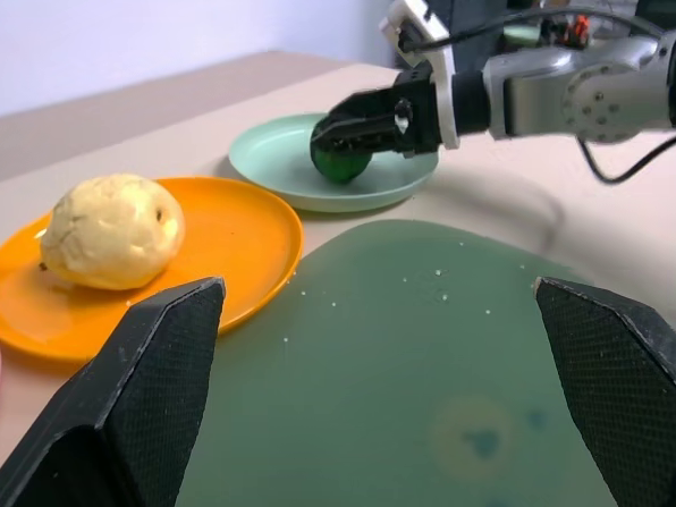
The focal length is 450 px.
Question: How much distance separates the camera from the spot at pixel (349,205)? Reply in plain English.
Answer: Looks like 13.7 in.

Question: How far into the scene is the spot at pixel (496,107), counting from the camera? Reply in plain English.
Answer: That's 12.4 in.

Question: How far from the camera would you say the spot at pixel (5,206) is? Reply in plain English.
Answer: About 14.7 in from the camera.

Question: what is distance of the spot at pixel (146,225) to the camera
Reply in plain English.
Answer: 9.8 in from the camera.

Question: At what distance from the camera does the spot at pixel (643,450) appear? Reply in plain English.
Answer: 2.6 in from the camera.

